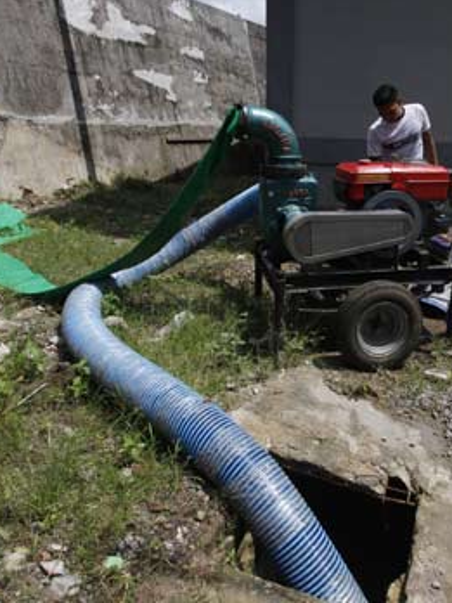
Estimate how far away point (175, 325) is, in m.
3.41
